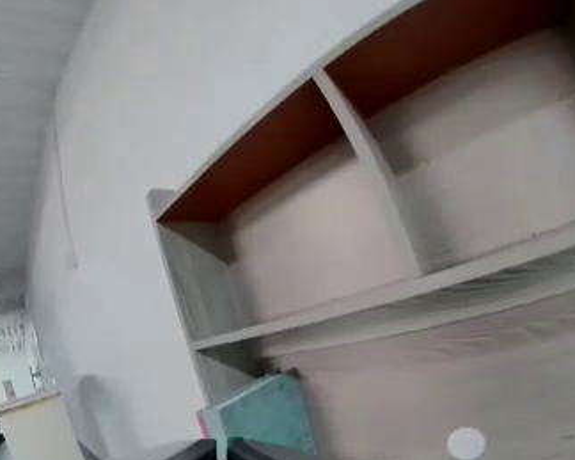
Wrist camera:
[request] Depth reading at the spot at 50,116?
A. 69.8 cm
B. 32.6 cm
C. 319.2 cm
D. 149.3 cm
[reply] D.
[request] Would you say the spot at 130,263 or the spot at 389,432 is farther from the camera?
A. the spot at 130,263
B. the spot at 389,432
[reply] A.
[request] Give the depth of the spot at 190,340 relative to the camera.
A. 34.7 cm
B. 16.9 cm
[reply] A.
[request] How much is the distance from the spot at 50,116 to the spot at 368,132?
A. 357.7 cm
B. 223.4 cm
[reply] B.
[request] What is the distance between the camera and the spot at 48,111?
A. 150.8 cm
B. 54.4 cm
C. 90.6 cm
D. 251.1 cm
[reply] A.
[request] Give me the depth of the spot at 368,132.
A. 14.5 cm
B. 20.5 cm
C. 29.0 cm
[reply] C.
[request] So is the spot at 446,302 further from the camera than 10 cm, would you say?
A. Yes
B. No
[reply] A.
